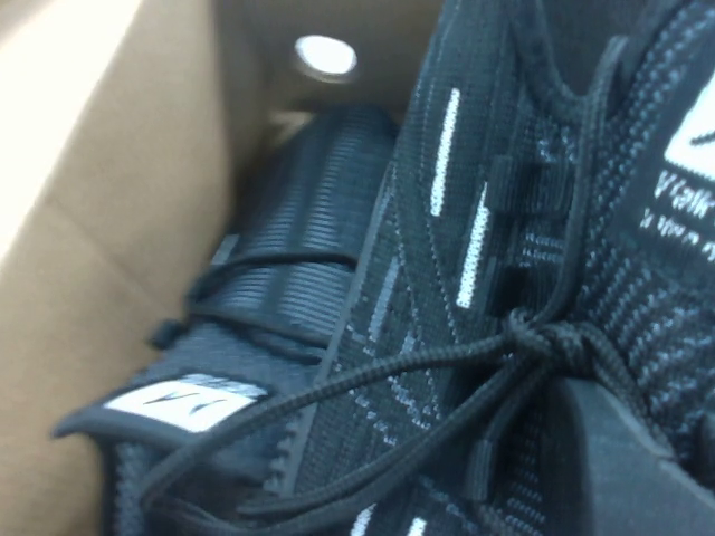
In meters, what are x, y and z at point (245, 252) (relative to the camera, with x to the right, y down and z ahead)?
(-0.041, -0.012, 0.256)

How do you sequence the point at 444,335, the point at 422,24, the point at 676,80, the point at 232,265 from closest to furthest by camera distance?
1. the point at 676,80
2. the point at 444,335
3. the point at 232,265
4. the point at 422,24

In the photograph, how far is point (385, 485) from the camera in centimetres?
12.6

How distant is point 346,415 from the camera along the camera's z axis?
14.1 cm

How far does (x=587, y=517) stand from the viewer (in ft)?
0.21

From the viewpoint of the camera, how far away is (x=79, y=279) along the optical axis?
8.61 inches

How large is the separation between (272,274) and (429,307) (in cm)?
11.5

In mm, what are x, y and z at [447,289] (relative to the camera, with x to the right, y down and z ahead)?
(19, 1, 135)

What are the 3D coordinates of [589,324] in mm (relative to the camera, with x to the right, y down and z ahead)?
(38, 7, 110)

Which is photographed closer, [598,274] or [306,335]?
[598,274]

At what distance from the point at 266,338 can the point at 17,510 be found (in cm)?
9.0

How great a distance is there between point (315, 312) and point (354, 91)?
0.14 meters

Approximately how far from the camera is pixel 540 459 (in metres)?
0.11

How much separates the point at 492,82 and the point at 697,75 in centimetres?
4.6

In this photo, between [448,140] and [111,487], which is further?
[111,487]

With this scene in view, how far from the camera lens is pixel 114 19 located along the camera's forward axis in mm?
226

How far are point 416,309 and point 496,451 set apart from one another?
3.3cm

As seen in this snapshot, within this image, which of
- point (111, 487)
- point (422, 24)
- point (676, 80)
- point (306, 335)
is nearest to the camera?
point (676, 80)

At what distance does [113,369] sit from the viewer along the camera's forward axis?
0.803 feet

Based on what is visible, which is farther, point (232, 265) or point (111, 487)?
point (232, 265)

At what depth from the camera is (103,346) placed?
9.34 inches

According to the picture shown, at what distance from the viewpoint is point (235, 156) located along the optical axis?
1.019 feet

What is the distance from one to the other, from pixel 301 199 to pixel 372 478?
0.517ft
